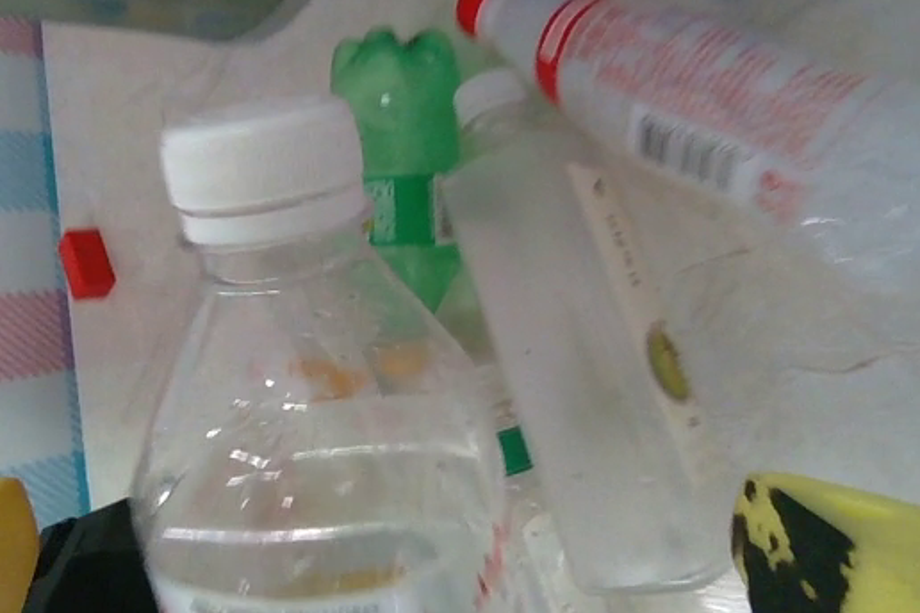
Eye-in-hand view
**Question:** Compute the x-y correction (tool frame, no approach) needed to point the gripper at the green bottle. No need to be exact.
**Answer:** right by 0.01 m, then up by 0.00 m

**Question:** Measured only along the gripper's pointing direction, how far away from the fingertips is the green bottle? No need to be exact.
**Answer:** 0.24 m

